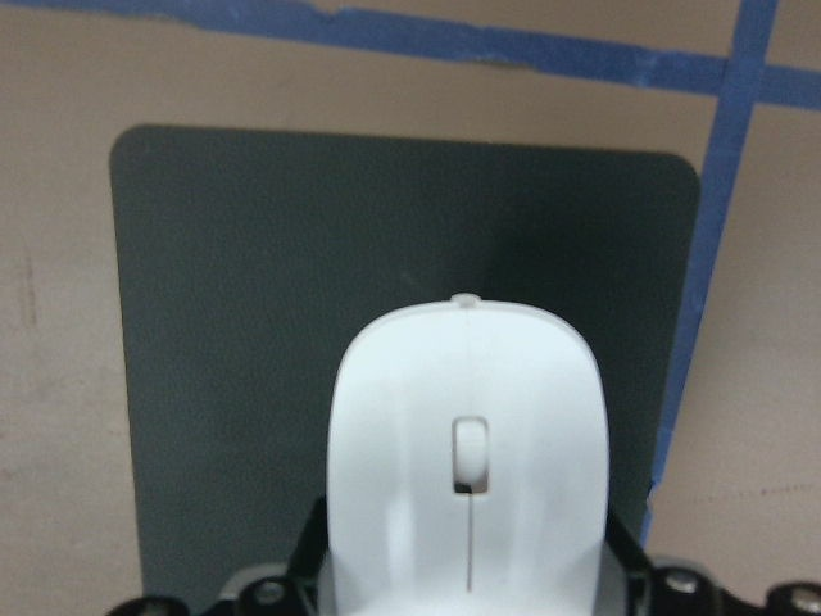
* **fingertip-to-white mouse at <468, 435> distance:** 51 millimeters
